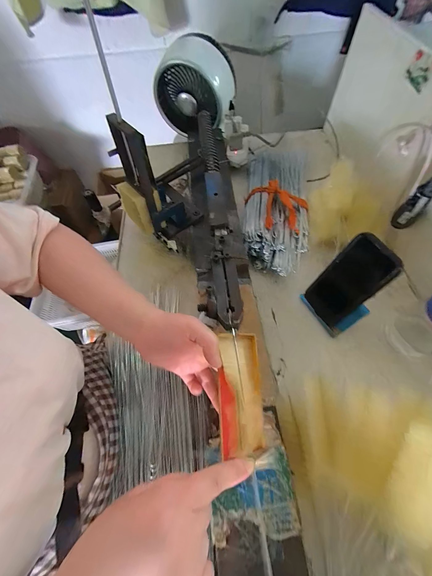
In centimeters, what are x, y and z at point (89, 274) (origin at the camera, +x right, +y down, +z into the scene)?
(-15.1, -1.6, 29.4)

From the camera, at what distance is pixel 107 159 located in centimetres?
130.2

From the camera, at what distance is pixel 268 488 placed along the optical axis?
310 mm

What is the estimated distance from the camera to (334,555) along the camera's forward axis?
287mm

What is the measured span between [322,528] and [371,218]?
511 mm

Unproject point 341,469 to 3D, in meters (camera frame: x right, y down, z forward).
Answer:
(0.145, 0.209, 0.284)

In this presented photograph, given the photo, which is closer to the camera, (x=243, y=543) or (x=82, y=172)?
(x=243, y=543)

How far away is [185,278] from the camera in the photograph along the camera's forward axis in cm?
53.7

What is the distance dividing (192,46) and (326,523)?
994 mm

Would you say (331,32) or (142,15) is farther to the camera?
(331,32)

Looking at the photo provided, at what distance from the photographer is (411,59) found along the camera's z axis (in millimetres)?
469

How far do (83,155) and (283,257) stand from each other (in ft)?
4.416

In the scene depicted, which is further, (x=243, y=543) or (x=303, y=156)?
(x=303, y=156)

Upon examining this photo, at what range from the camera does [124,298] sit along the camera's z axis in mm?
289

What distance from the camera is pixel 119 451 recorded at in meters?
0.349

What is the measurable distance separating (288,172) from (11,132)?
135.0 cm

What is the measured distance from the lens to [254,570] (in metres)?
0.275

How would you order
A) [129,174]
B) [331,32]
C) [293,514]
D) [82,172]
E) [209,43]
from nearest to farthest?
[293,514] < [129,174] < [209,43] < [331,32] < [82,172]

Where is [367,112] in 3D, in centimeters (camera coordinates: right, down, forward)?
(38.8, -45.0, 63.3)

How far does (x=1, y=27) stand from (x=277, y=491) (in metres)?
1.489

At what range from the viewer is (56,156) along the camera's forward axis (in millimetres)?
1341

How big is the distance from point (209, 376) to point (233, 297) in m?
0.104

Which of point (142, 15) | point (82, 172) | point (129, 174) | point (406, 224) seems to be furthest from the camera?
point (82, 172)
